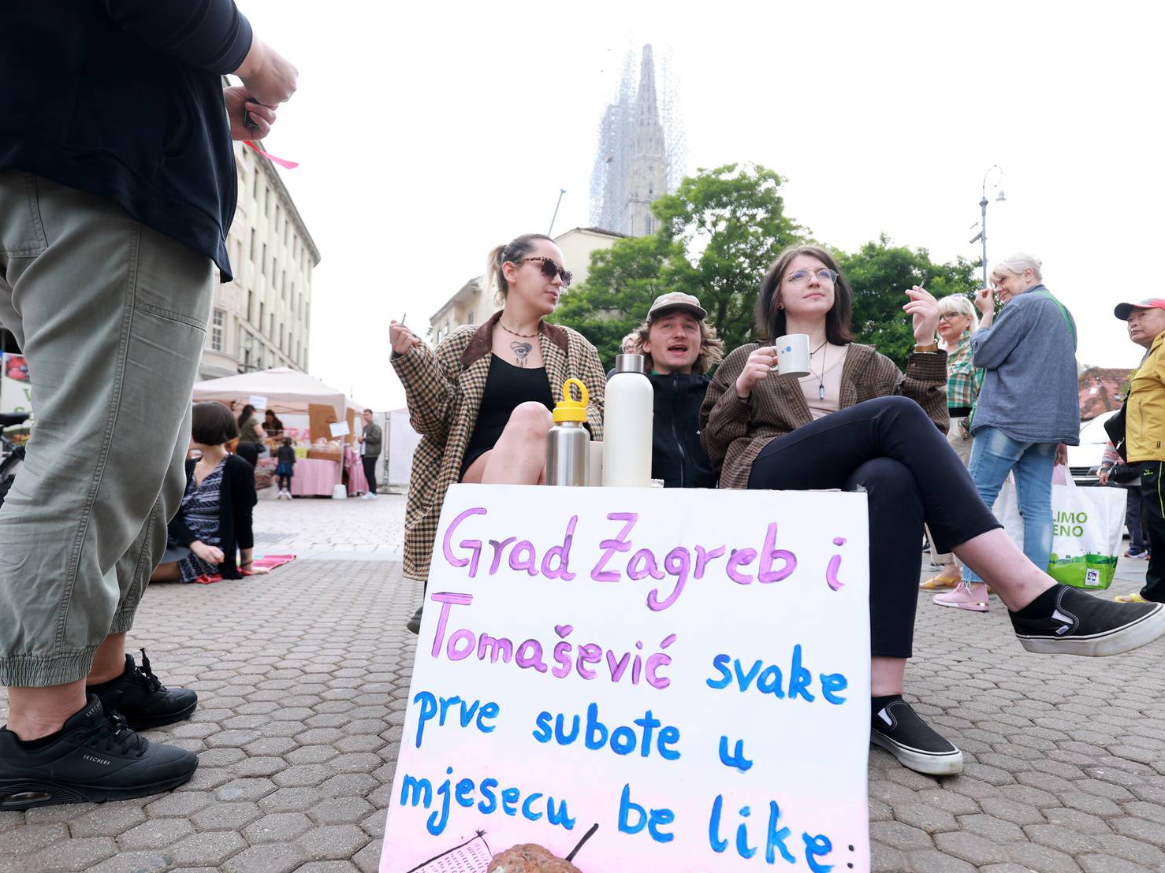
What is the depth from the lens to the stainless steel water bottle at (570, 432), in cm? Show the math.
Edge pixels: (572, 377), (565, 486)
Real span across the view ~ 27.2 cm
Span in pixels = sqrt((572 - 565)**2 + (486 - 377)**2) = 109 px
Focal length ~ 770 px
Depth = focal length * real span / span in pixels = 770 * 27.2 / 109 = 192.1 cm
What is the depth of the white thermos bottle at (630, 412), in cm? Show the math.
Edge pixels: (631, 353), (626, 486)
Real span across the view ~ 32.9 cm
Span in pixels = sqrt((631 - 626)**2 + (486 - 353)**2) = 133 px
Depth = focal length * real span / span in pixels = 770 * 32.9 / 133 = 190.5 cm
